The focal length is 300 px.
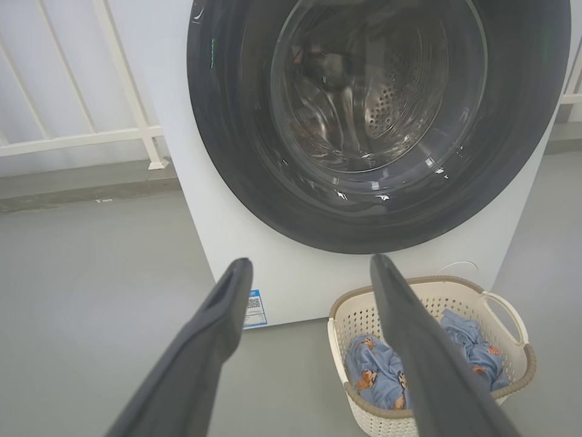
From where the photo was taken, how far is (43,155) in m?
1.252

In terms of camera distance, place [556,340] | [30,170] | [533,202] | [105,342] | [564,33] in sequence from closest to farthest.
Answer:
[564,33] → [556,340] → [105,342] → [533,202] → [30,170]

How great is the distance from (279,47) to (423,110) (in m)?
0.236

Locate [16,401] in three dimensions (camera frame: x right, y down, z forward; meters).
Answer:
(-0.507, 0.338, 0.582)

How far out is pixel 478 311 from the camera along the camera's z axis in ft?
1.667

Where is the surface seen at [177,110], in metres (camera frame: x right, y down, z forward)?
(-0.138, -0.133, 0.382)

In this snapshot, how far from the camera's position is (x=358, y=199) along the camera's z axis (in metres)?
0.467

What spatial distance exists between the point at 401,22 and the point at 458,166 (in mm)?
218

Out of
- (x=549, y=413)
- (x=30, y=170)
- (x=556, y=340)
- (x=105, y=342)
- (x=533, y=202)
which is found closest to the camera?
(x=549, y=413)

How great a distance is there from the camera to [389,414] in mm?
366

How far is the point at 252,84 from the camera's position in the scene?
36.4 cm

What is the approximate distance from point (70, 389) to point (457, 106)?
835 mm

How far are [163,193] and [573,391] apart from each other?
1.289 m

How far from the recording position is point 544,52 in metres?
0.336

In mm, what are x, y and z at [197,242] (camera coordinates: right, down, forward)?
(-272, 71, 925)

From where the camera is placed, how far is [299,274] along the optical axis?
55.9 cm

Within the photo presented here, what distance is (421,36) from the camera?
14.85 inches

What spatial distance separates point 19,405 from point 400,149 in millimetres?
819

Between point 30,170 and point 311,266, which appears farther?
point 30,170

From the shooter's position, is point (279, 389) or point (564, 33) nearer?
point (564, 33)

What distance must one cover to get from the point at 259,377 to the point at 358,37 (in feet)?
1.915

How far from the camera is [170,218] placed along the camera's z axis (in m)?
1.060

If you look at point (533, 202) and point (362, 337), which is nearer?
point (362, 337)
